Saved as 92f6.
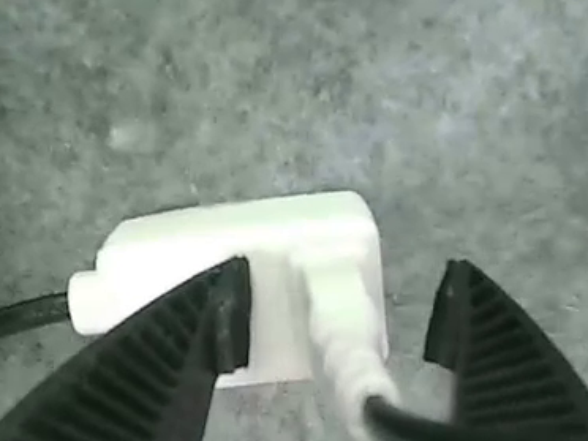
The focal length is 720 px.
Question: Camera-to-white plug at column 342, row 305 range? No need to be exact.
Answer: 0.12 m

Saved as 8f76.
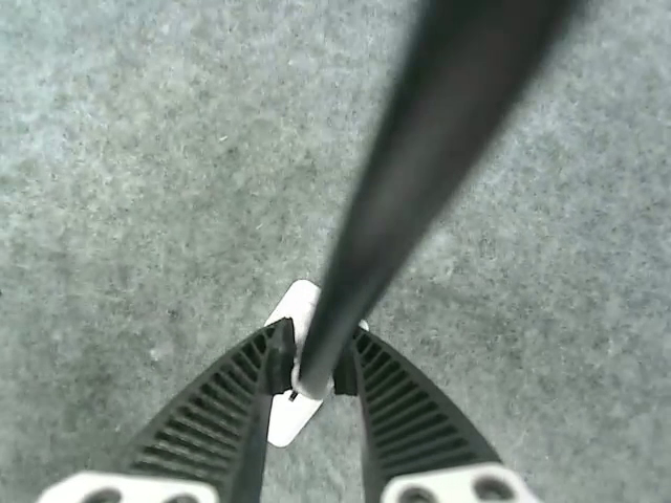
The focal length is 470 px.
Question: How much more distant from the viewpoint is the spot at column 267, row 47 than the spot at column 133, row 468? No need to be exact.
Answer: 0.08 m

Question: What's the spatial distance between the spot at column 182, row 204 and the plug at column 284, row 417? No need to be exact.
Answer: 0.08 m

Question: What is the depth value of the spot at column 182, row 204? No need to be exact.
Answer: 0.17 m

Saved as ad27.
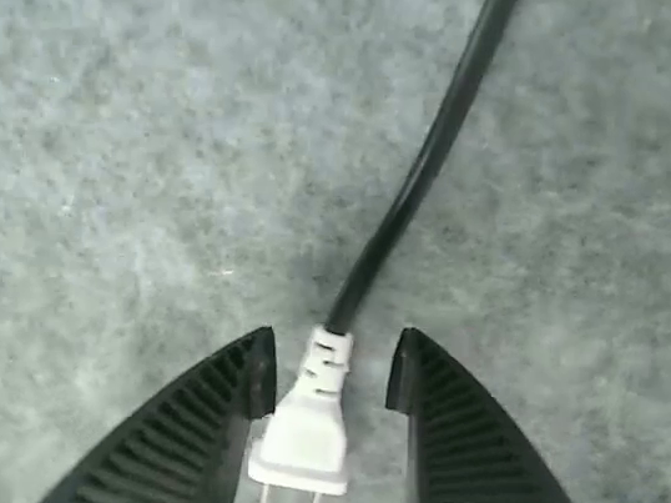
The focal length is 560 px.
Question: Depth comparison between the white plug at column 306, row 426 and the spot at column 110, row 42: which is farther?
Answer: the white plug at column 306, row 426

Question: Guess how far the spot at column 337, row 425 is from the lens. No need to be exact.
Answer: 0.13 m

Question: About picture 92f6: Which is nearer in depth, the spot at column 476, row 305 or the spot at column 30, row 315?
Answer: the spot at column 476, row 305

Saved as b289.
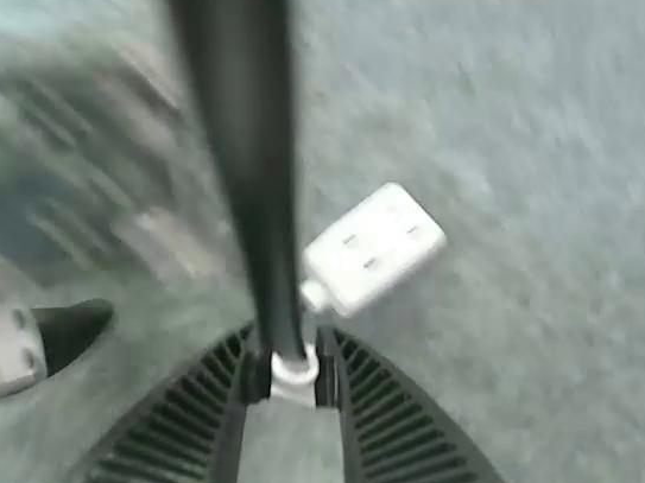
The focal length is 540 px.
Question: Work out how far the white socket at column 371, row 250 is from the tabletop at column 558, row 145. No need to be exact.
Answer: 0.11 m

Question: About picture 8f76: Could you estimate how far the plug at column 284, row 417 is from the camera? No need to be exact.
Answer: 0.16 m

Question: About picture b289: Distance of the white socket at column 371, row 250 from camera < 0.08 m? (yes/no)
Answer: no

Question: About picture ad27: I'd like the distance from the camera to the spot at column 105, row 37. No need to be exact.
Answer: 0.11 m

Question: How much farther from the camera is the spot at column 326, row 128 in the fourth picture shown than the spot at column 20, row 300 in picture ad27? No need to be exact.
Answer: 0.11 m

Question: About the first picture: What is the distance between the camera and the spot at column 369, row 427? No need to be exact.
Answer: 0.10 m

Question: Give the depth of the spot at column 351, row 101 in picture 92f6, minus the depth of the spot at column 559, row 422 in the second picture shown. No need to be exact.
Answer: -0.03 m

